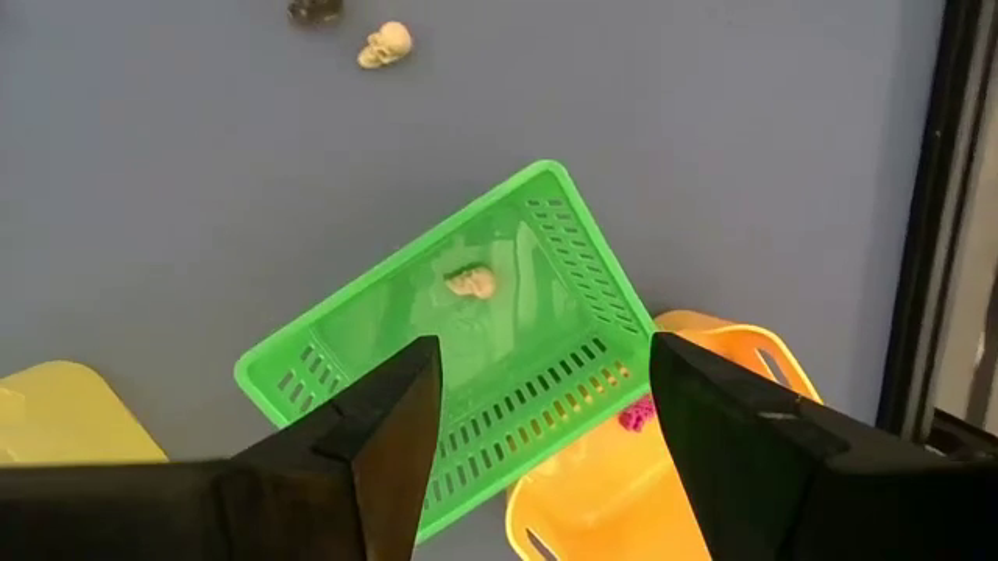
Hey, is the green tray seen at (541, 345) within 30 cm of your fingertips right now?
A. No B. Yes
B.
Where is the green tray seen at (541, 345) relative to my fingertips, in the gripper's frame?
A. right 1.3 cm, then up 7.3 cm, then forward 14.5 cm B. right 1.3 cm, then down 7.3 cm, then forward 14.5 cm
B.
